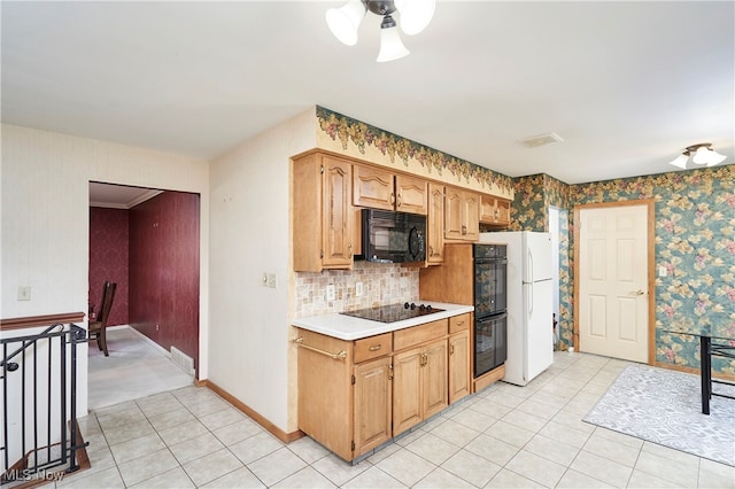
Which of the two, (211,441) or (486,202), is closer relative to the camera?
(211,441)

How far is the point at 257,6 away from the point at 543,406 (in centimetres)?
376

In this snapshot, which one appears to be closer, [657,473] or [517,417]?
[657,473]

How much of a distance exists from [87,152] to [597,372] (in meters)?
5.90

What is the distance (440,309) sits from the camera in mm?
3355

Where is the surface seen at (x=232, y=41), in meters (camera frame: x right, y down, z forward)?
(-0.67, -1.01, 1.79)

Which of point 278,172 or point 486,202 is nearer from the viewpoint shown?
point 278,172

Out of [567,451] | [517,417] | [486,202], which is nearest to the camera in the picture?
[567,451]

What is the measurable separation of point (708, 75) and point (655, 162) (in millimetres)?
2354

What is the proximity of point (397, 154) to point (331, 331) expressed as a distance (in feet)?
5.48

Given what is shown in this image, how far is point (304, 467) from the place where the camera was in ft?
7.86

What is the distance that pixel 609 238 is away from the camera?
16.4 feet

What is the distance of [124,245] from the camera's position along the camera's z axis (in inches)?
275

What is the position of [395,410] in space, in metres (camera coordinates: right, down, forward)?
(0.21, 1.22, 2.64)

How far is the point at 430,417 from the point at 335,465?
93 cm

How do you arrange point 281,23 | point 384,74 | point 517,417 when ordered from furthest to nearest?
point 517,417, point 384,74, point 281,23

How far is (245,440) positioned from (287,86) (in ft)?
8.52

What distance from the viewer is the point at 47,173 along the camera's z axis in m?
3.01

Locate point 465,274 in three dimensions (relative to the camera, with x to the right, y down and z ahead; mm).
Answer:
(974, 302, 3559)

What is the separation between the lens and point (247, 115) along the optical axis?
2.73 meters

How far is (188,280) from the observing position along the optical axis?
4.28 meters

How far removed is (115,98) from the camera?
95.3 inches

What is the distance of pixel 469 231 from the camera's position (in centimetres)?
416
